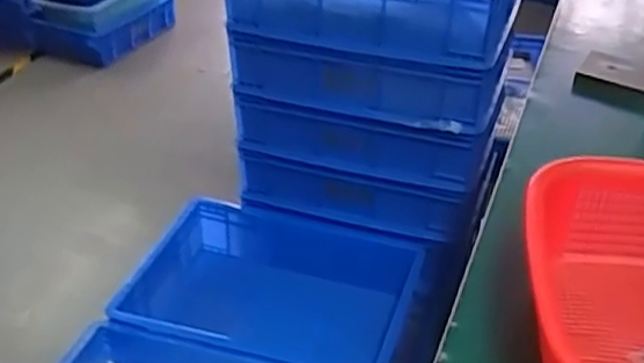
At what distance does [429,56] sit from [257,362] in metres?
0.477

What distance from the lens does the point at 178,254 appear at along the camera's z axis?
122.8cm

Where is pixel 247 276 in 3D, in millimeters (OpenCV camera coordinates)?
(-127, 162, 1289)

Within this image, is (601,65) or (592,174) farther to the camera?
(601,65)

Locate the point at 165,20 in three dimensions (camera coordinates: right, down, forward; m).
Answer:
(-0.498, -0.511, 2.448)

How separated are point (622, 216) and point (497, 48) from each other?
1.845ft

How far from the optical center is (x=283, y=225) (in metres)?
1.282

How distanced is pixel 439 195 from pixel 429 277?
15.1 centimetres

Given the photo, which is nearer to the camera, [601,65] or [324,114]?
[601,65]

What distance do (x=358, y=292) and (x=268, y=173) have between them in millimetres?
250

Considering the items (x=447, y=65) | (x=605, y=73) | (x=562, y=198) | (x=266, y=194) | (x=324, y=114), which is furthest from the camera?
(x=266, y=194)

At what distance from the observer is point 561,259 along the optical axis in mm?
496

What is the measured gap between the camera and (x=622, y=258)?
50.2 centimetres

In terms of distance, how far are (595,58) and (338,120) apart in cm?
48.5

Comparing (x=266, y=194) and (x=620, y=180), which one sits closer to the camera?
(x=620, y=180)

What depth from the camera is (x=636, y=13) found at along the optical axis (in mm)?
838

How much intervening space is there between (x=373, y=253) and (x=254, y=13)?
428 mm

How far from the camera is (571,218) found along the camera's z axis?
1.604 feet

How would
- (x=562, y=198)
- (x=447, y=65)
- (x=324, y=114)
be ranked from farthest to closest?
(x=324, y=114), (x=447, y=65), (x=562, y=198)

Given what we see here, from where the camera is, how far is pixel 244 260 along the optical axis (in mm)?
1299

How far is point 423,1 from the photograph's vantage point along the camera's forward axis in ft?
3.311

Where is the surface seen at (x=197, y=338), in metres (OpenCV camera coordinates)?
(-0.169, 0.214, 1.029)

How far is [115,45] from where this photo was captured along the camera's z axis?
2.339 m
